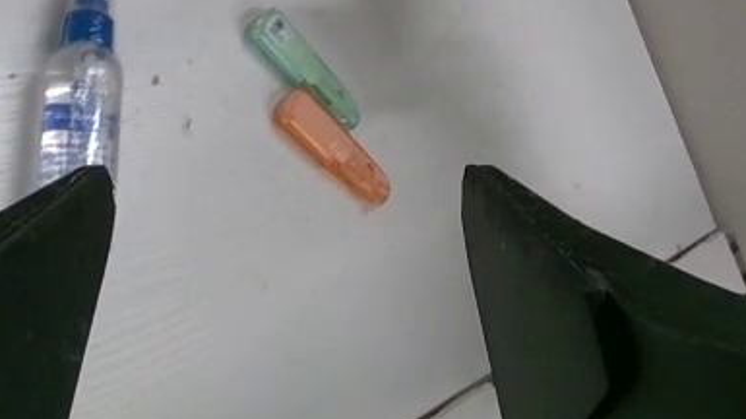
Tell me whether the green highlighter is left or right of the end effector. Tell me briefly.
From what I can see, left.
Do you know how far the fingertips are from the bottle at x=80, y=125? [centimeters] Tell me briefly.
The bottle at x=80, y=125 is 19 centimeters away.
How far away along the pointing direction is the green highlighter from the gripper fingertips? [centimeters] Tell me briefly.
Approximately 21 centimeters.
